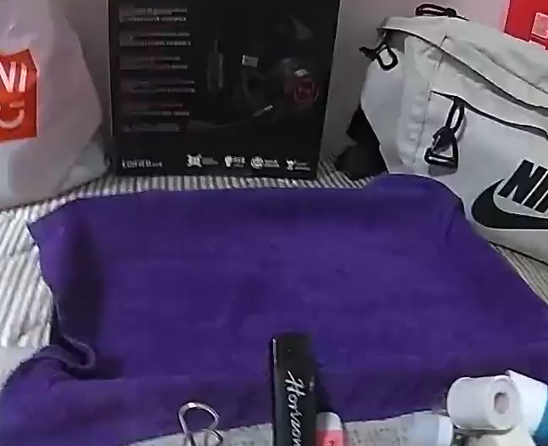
the purple towel at (271, 280) camera depth = 14.7 in
distance camera to the black Hecate box at (222, 68) = 18.7 in
range to pixel (295, 410) = 9.2 in
pixel (526, 108) vs pixel (429, 305) nearer camera = Pixel (429, 305)
